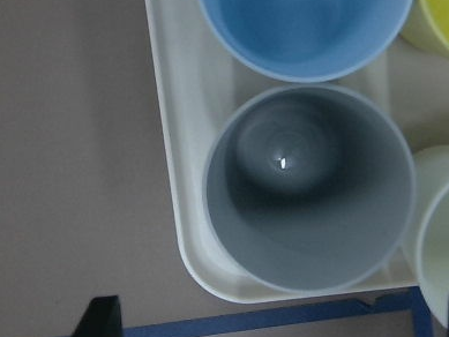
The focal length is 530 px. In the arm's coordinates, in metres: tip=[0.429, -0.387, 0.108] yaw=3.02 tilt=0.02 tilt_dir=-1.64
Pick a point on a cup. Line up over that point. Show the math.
Cup: pixel (311, 188)
Spot straight below the gripper: (272, 251)
Gap right in the picture ≈ 0.022 m
Gap up in the picture ≈ 0.013 m
Picture right, in the arm's axes = (cos(yaw), sin(yaw)) = (cos(3.02), sin(3.02)) = (-0.993, 0.121)
Picture up, in the arm's axes = (-sin(yaw), cos(yaw)) = (-0.121, -0.993)
Move = gap right * picture right + gap up * picture up = 0.022 * (-0.993, 0.121) + 0.013 * (-0.121, -0.993) = (-0.023, -0.010) m
Goal = tip + move = (0.429, -0.387) + (-0.023, -0.010) = (0.406, -0.397) m
Length of the move = sqrt((-0.023)^2 + (-0.010)^2) = 0.025 m
Lined up to begin with (within 0.02 m)? 0.025 >= 0.02, so no
